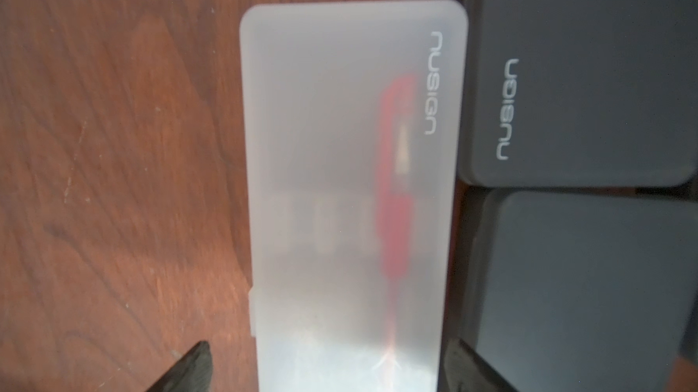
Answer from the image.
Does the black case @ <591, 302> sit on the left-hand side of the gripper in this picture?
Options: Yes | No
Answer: No
